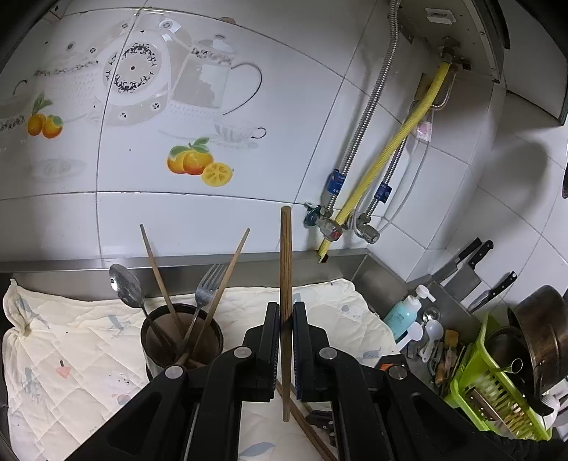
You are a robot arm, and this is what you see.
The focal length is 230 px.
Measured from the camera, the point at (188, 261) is 346 millimetres away.
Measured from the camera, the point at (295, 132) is 340 millimetres away.
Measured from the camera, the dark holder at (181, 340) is 259 millimetres away.
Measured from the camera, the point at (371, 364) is 395 millimetres away.
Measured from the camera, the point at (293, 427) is 244 millimetres away.
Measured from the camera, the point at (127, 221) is 271 millimetres away.
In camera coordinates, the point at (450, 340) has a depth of 513 millimetres.
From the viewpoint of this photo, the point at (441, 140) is 445 millimetres away.
